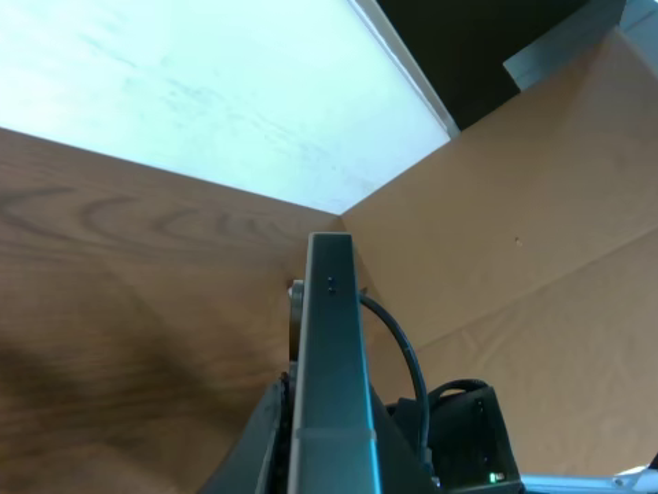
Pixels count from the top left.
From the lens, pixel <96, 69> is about 466 millimeters away.
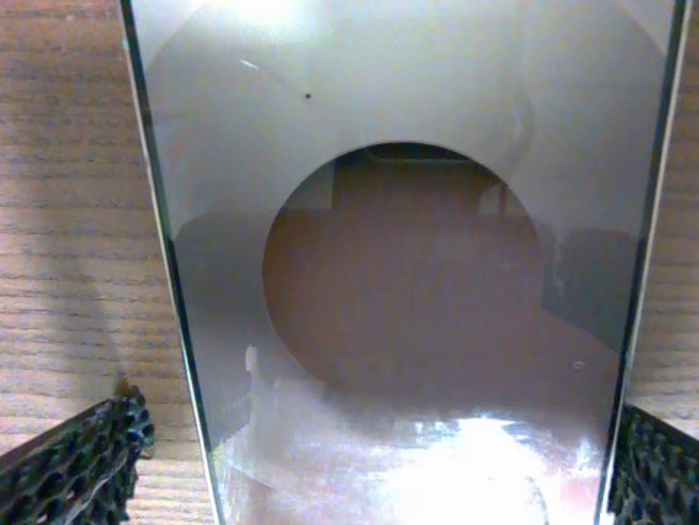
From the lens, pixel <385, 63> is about 66 millimeters away.
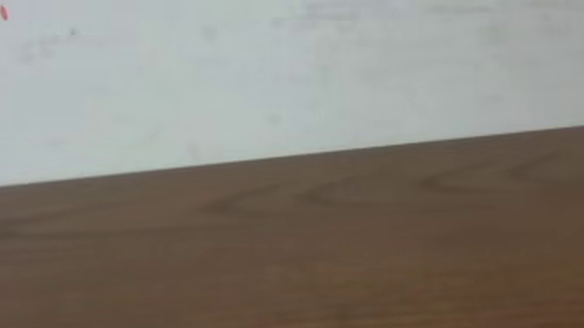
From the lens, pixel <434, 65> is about 607 millimeters away.
